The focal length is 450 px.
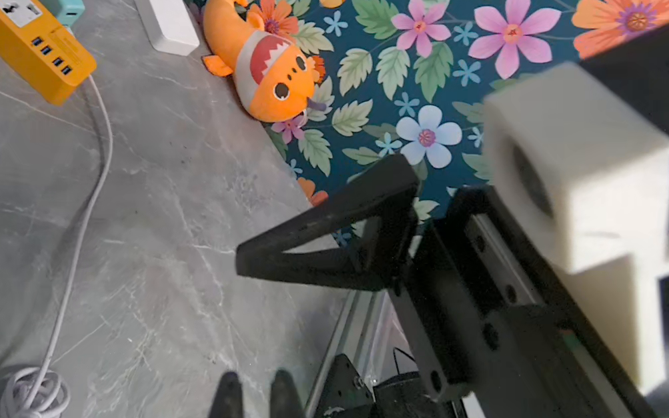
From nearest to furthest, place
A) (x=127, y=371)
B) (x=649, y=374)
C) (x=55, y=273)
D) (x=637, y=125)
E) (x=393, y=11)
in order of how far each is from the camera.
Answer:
(x=637, y=125) < (x=649, y=374) < (x=55, y=273) < (x=127, y=371) < (x=393, y=11)

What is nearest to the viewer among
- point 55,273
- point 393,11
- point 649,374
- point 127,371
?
point 649,374

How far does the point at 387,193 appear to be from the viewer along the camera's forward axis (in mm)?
176

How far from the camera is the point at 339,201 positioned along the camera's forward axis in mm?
181

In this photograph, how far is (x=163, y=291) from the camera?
391mm

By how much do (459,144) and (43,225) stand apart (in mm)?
547

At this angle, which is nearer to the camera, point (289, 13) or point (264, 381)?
point (264, 381)

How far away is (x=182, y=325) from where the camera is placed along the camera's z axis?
0.396 meters

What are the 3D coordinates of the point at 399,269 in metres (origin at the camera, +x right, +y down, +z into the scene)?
(0.026, 0.023, 0.204)

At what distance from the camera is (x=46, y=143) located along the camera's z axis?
0.339m

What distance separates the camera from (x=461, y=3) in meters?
0.594

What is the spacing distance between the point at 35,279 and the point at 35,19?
0.206 metres

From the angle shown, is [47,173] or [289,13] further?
[289,13]

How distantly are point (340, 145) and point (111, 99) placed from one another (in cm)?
38.0

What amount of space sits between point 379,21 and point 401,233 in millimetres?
502

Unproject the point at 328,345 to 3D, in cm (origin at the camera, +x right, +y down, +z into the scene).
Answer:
(-1.3, 15.1, 57.9)

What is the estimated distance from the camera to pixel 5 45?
31.9 centimetres

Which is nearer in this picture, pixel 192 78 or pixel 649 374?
pixel 649 374

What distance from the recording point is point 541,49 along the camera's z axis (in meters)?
0.603

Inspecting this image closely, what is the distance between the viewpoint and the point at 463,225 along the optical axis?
17.9 centimetres

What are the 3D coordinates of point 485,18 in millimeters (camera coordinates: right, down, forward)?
(195, -237, 598)

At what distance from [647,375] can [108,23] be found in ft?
1.681

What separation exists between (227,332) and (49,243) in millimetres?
187
